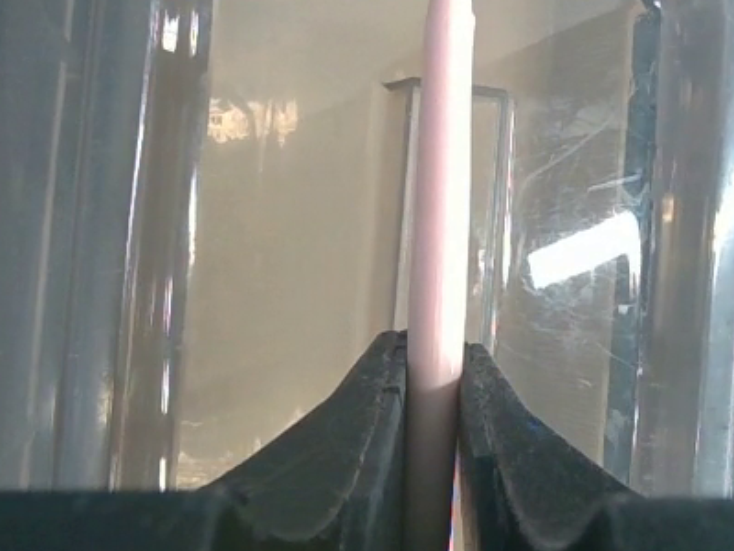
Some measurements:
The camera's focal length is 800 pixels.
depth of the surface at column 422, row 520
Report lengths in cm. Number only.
11.9
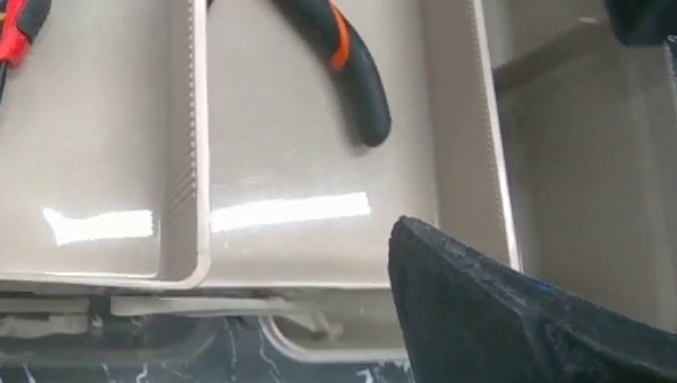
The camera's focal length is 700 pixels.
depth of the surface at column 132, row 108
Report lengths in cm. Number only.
19.1
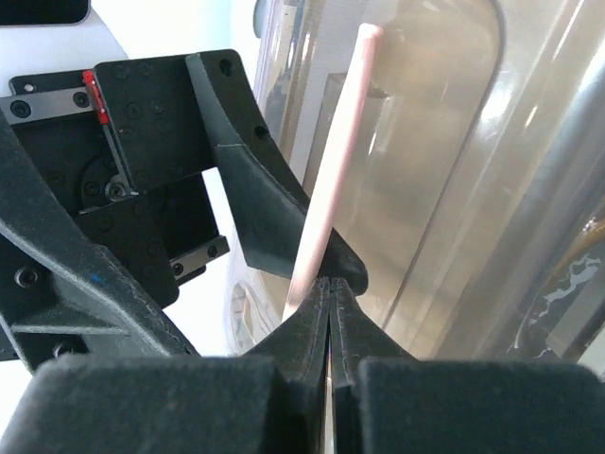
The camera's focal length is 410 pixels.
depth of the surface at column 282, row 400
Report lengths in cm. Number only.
4.3
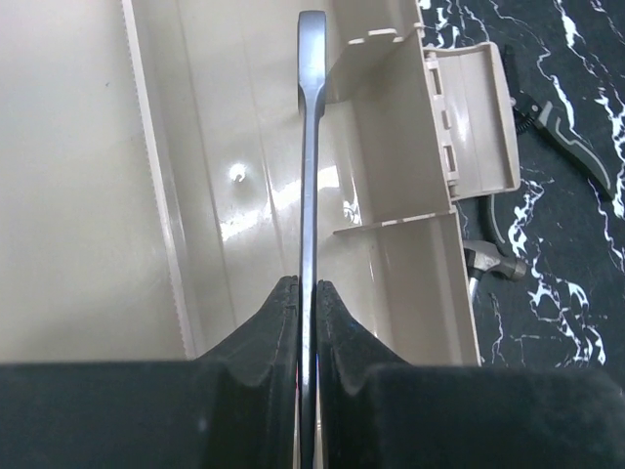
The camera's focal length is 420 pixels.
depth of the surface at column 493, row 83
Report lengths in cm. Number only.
25.1
